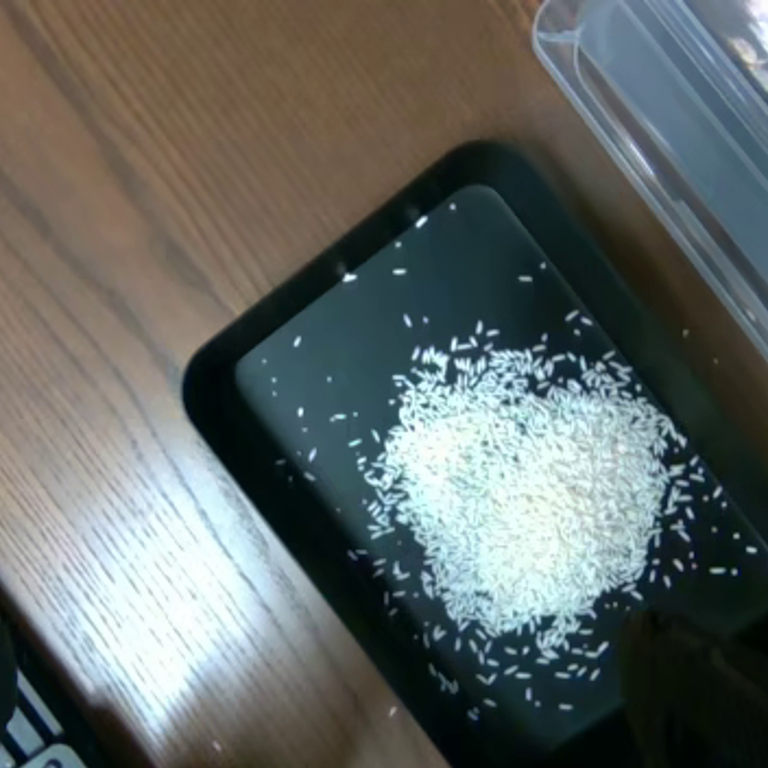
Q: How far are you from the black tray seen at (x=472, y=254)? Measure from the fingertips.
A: About 27.9 centimeters
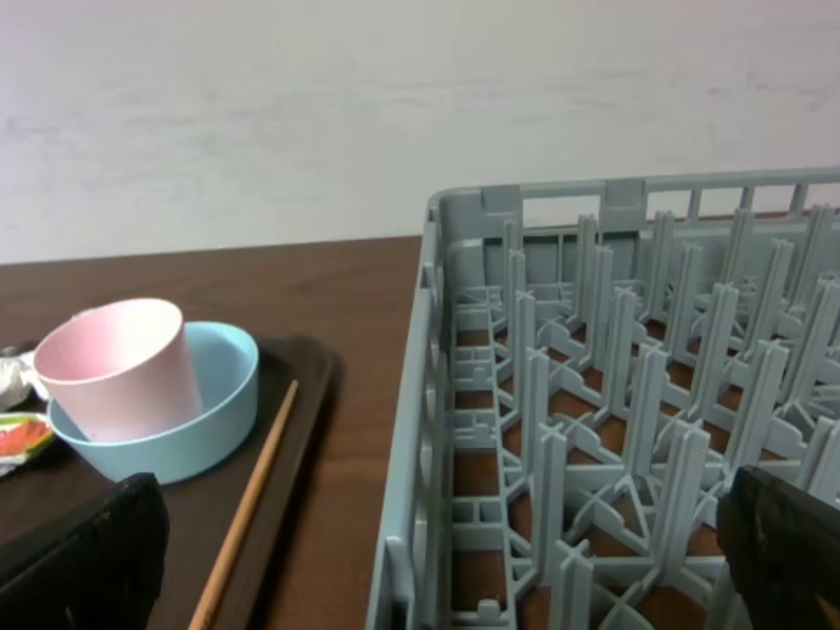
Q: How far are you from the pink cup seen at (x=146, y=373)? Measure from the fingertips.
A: About 23.7 centimeters
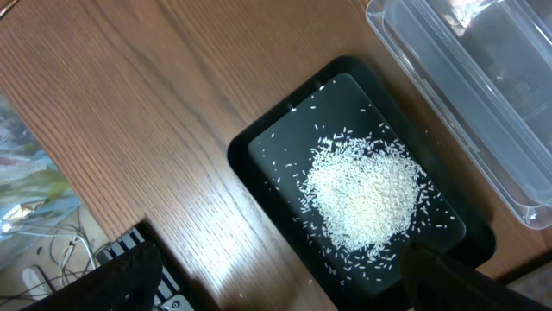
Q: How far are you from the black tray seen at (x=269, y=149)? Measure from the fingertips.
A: About 26.4 centimeters
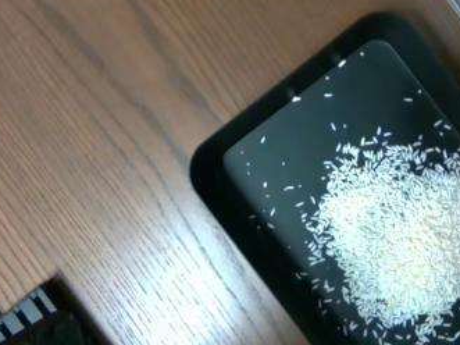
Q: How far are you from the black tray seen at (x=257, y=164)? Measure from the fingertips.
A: About 26.4 centimeters
